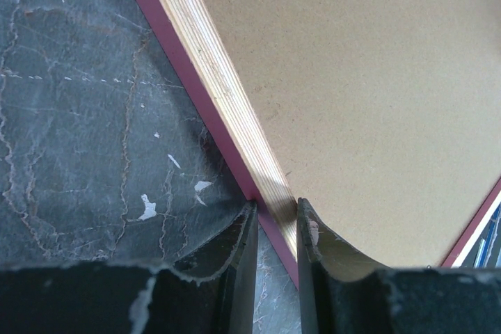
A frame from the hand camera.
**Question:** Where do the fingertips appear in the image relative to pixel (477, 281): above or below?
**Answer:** In the image, the fingertips are above pixel (477, 281).

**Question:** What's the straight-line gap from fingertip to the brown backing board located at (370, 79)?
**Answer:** I'd put it at 4.1 in.

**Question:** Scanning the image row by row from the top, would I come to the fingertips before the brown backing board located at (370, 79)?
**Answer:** No.

